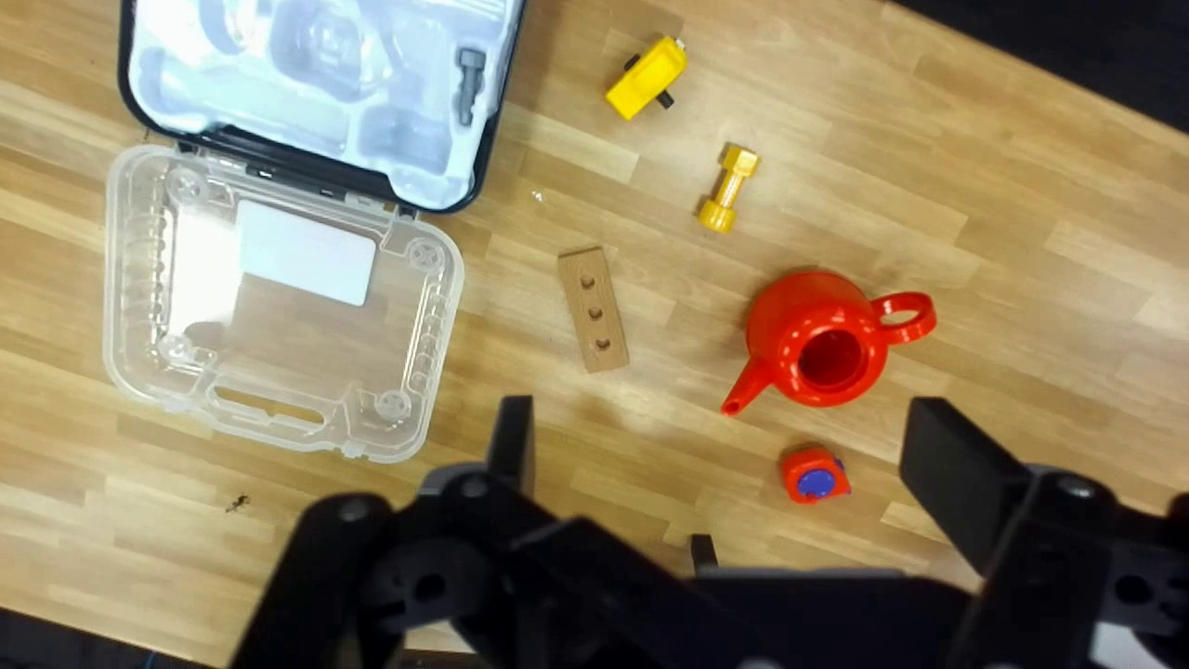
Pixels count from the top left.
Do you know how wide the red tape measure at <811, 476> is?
Something like 55 millimeters.
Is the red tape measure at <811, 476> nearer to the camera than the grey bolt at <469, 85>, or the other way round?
The grey bolt is nearer.
